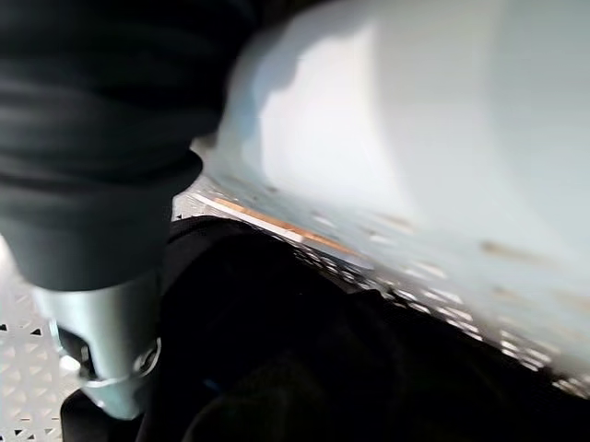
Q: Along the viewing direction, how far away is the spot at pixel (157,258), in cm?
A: 8.4 centimetres
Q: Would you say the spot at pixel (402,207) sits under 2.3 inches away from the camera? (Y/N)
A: N
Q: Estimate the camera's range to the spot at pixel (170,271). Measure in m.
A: 0.143 metres
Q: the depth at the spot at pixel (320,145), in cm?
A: 7.9 centimetres
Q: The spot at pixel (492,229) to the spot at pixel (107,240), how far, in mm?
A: 93 millimetres
